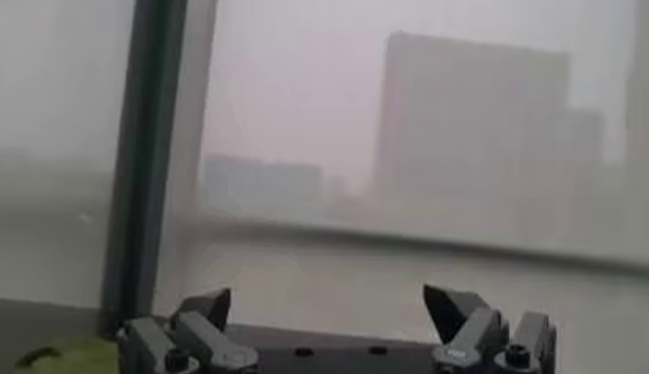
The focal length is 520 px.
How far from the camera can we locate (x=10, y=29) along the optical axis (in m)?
0.96

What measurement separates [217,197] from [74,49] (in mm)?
395

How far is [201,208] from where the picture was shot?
1002mm

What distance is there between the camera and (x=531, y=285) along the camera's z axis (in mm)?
1028

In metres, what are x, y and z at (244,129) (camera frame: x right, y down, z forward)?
(-0.158, -0.112, 1.011)

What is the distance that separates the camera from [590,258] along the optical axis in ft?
3.39

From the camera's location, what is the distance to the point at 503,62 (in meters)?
1.04

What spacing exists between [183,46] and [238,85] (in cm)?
13.2

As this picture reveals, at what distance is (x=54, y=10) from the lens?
0.96 meters

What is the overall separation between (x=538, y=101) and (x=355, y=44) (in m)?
0.38

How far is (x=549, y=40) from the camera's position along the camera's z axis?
40.99 inches

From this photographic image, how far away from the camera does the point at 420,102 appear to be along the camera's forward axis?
1030 mm

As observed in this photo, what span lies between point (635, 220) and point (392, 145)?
19.81 inches

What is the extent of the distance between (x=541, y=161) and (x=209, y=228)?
66.7 cm

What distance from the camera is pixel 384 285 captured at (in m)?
1.01

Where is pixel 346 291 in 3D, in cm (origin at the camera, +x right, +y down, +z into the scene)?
(4.1, 20.2, 100.9)

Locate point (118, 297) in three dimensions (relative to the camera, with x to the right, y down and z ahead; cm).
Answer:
(-38.8, 20.8, 96.1)

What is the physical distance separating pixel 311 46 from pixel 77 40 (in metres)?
0.45
